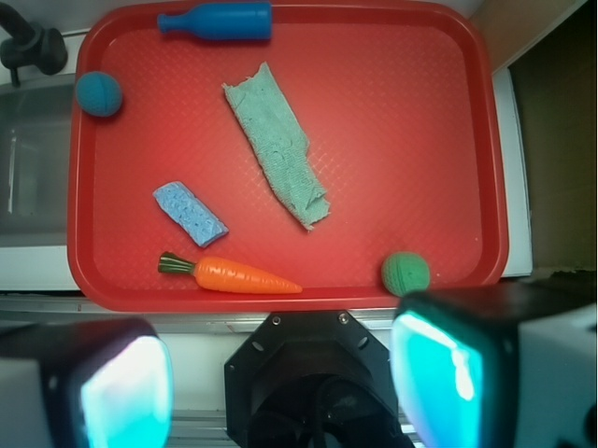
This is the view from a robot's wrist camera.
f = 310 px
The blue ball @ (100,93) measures 41 mm across.
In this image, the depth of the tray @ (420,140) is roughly 306 mm.
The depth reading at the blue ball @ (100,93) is 272 mm.
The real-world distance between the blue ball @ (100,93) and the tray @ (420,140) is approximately 310 mm.
